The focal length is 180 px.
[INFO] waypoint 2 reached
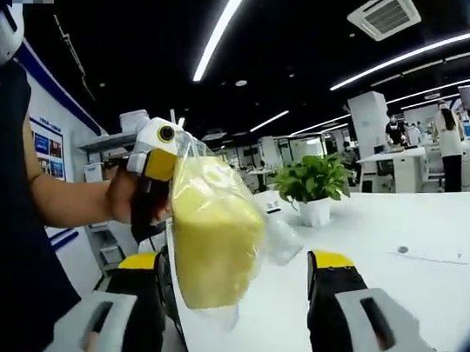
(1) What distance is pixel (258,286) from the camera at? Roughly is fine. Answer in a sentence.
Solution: The depth is 0.45 m.
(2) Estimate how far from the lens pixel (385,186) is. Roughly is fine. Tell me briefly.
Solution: Approximately 2.98 m.
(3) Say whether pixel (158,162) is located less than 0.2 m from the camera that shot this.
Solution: Yep
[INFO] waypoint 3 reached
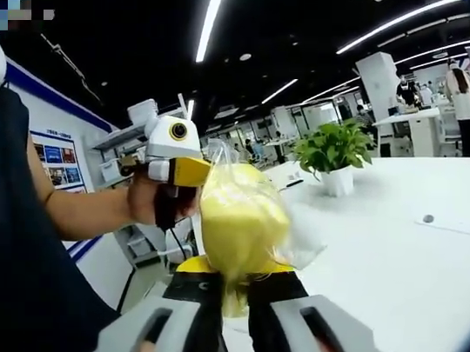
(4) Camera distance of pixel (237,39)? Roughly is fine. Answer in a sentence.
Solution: The depth is 2.39 m.
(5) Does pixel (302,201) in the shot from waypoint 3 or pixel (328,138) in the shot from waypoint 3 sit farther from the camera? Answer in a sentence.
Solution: That would be pixel (302,201) in the shot from waypoint 3.
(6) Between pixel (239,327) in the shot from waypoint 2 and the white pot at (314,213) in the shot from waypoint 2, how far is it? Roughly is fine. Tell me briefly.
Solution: Roughly 0.58 m in a straight line.
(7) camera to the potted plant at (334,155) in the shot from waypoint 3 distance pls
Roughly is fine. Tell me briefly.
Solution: 0.62 m or so.
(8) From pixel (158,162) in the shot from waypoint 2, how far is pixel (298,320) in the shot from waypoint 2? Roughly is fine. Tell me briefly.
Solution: About 0.40 m.
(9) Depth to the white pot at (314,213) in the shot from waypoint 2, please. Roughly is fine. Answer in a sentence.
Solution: I'd say 0.74 m.
